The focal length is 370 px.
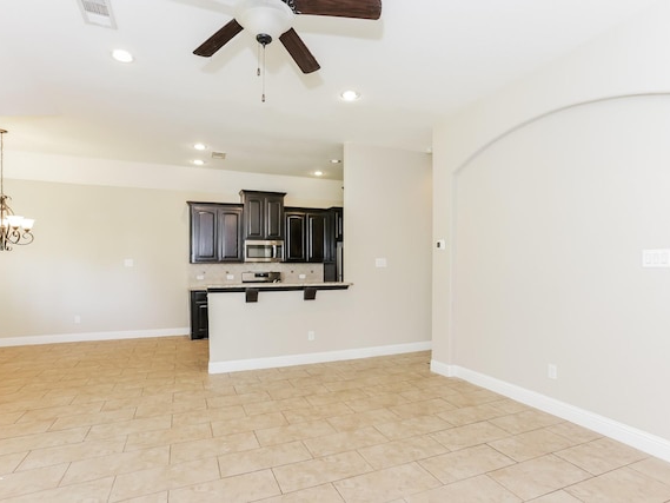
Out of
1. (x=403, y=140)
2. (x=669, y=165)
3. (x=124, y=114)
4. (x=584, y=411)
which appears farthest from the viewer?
(x=403, y=140)

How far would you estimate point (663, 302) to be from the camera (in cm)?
234

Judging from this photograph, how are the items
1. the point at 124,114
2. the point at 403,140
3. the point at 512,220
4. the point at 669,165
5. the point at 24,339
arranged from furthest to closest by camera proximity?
the point at 24,339 > the point at 403,140 > the point at 124,114 > the point at 512,220 > the point at 669,165

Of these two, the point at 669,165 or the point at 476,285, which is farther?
the point at 476,285

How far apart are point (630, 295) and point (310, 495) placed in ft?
8.04

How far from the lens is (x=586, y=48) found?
267 centimetres

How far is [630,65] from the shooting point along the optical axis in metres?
2.42

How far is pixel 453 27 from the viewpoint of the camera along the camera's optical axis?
251cm

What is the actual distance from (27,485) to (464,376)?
3.62 m

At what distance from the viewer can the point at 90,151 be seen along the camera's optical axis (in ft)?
18.5

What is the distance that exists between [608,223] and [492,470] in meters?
1.89

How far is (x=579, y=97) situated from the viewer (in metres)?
2.74

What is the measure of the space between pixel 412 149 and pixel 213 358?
373cm

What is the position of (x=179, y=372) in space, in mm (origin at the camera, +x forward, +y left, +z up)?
(4344, 1783, -1395)

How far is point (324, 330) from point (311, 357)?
0.37 metres

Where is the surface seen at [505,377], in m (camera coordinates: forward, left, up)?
(3.49, -1.62, -1.19)

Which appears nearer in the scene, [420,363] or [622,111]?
[622,111]

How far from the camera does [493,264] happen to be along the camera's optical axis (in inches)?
143

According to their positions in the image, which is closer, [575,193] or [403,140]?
[575,193]

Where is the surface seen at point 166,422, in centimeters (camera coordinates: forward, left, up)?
(302, 134, -136)

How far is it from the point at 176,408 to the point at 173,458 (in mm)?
920

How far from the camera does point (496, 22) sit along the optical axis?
2.46 metres

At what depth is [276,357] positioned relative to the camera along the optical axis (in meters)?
4.54
